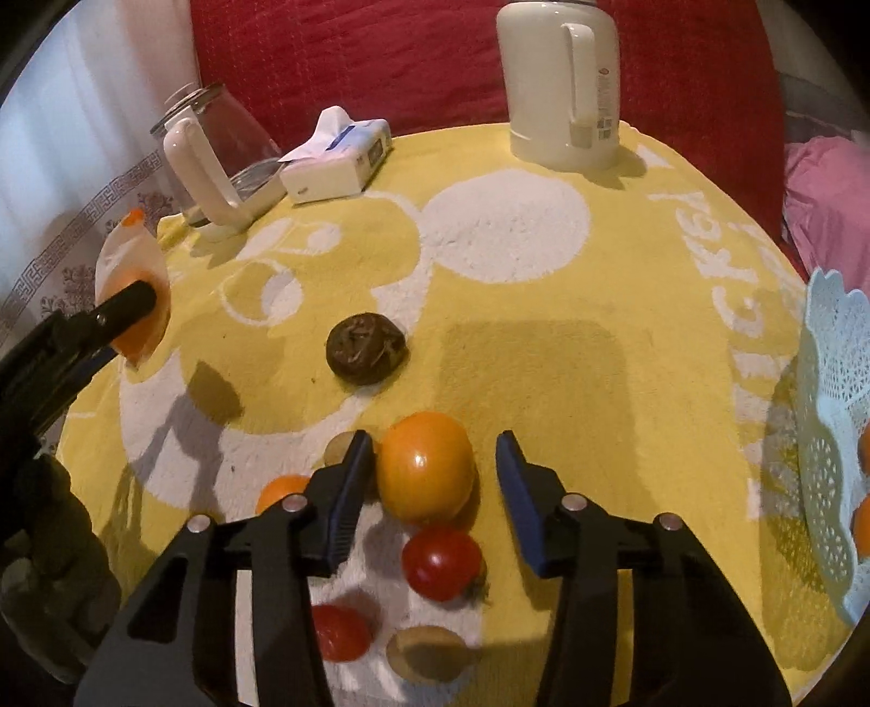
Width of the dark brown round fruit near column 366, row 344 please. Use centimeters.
Approximately 4.0 centimeters
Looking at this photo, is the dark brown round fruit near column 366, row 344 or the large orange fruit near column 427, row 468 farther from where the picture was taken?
The dark brown round fruit
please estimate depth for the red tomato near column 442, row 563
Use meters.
Approximately 0.096 meters
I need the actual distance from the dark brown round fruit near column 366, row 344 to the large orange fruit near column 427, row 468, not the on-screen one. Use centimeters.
Approximately 7.7 centimeters
